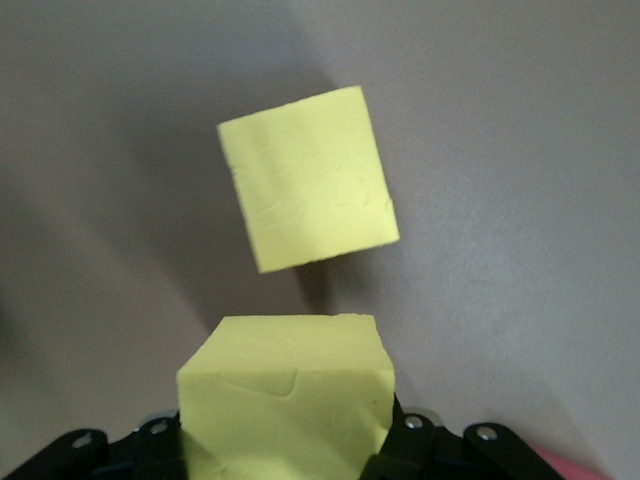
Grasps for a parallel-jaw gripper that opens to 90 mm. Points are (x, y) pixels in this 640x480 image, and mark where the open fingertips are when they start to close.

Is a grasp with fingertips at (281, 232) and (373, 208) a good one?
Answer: No

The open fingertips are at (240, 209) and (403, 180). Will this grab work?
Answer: Yes

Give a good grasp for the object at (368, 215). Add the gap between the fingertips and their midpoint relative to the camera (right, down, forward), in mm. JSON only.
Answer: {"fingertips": [[234, 204], [400, 156]], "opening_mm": 80, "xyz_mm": [-3, -28, 179]}

